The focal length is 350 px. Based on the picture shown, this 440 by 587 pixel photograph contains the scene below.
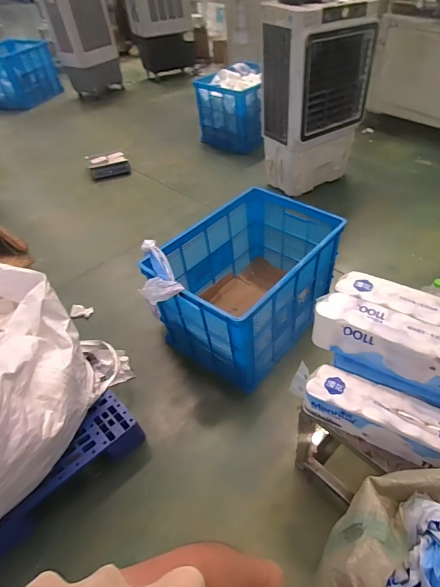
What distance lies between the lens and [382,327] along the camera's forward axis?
32.44 inches

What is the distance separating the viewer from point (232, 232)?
188.1cm

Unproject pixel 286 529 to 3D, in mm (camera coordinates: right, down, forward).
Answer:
(244, 859, 1186)

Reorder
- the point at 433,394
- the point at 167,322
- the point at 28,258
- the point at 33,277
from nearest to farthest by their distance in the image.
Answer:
the point at 433,394
the point at 33,277
the point at 167,322
the point at 28,258

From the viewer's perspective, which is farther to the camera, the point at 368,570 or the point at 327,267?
the point at 327,267

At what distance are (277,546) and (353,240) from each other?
1.94 metres

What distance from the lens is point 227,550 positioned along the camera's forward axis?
367 mm

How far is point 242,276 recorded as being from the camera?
2105mm

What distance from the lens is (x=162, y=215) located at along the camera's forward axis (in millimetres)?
2768

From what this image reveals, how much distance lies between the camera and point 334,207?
8.532 ft

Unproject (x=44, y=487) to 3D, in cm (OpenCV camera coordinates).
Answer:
(-58.6, 66.4, 123.0)

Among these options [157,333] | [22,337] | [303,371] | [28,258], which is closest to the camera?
[303,371]

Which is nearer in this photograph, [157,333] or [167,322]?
[167,322]

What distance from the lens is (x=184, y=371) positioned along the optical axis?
5.729 feet

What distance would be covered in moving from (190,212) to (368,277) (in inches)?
77.65

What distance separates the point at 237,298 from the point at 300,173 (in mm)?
1168

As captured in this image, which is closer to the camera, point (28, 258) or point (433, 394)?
point (433, 394)

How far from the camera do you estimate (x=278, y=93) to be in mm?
2358

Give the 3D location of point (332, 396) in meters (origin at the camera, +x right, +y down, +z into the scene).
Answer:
(0.291, 0.264, 0.856)

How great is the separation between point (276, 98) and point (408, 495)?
2.40m

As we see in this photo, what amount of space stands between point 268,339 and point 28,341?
0.89 metres

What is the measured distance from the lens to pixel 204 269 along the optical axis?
1.84 metres

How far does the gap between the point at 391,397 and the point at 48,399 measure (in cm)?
106.2
